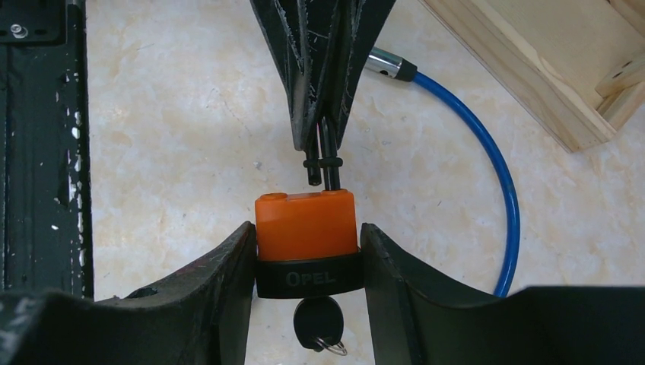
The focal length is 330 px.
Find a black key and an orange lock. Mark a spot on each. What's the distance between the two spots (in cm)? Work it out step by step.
Black key: pixel (319, 323), depth ≈ 14.1 cm
Orange lock: pixel (305, 222), depth ≈ 13.2 cm
Offset in the image plane ≈ 4.5 cm
Depth offset = 14.1 − 13.2 = 0.9 cm
Straight-line distance = √(offset in the image plane² + depth offset²) = √(4.5² + 0.9²) = 4.6 cm
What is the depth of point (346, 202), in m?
0.135
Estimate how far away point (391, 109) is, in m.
0.384
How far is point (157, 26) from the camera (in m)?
0.364
